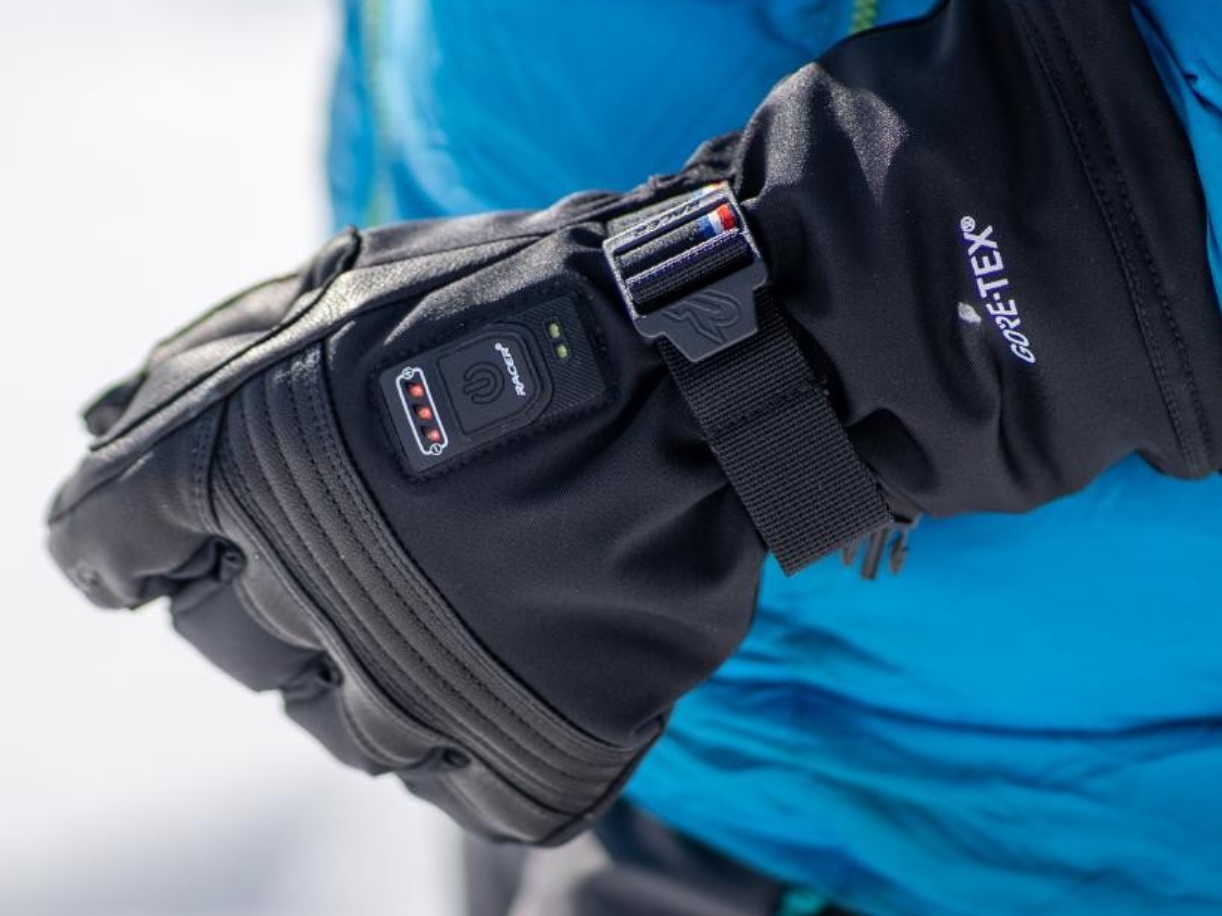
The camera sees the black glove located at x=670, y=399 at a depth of 643 mm.
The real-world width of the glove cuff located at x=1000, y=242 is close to 111 mm.
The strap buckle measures 33 mm across.
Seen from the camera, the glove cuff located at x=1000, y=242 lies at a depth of 614 mm.
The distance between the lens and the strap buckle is 625 mm.
